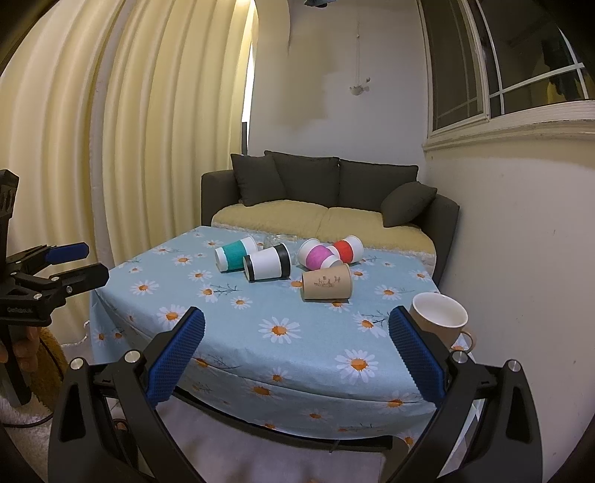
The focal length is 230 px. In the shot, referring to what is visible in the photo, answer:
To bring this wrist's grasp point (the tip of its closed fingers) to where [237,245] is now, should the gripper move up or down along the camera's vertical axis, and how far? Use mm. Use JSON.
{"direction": "up", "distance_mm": 40}

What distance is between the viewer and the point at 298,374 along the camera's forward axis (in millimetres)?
274

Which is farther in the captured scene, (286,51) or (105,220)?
(286,51)

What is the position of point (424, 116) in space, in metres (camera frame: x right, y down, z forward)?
(0.956, -0.960, 1.277)

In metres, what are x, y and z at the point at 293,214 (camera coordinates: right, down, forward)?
(-0.005, -0.170, 1.189)

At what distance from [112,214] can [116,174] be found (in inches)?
7.26

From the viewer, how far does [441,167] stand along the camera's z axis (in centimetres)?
109.7

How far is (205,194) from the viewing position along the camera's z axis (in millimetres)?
1138

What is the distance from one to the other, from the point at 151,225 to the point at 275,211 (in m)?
0.68

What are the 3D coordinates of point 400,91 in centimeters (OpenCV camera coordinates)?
(78.3, -114.8, 125.9)

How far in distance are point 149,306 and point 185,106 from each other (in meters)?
1.23

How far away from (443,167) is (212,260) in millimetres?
1285

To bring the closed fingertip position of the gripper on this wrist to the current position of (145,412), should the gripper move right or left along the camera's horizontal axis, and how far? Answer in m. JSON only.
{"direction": "left", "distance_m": 0.045}

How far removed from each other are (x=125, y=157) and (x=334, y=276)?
103.6 cm

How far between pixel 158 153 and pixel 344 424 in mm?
1315

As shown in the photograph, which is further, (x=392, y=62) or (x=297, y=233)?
(x=392, y=62)

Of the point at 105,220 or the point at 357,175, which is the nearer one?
the point at 105,220

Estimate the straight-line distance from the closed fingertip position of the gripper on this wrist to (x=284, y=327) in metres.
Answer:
0.24

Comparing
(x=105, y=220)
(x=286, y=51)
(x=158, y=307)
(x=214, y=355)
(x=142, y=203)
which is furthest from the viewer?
(x=286, y=51)

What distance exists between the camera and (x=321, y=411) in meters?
0.29

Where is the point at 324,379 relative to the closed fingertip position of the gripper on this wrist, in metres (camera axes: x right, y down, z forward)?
(0.039, 0.141, 0.136)

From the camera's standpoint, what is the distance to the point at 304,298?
0.43 metres

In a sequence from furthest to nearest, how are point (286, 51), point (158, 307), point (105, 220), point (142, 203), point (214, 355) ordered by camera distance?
point (286, 51), point (142, 203), point (105, 220), point (158, 307), point (214, 355)

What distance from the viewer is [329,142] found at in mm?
1555

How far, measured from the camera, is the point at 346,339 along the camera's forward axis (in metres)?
0.33

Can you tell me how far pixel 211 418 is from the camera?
0.49 meters

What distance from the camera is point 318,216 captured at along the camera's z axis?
1202 millimetres
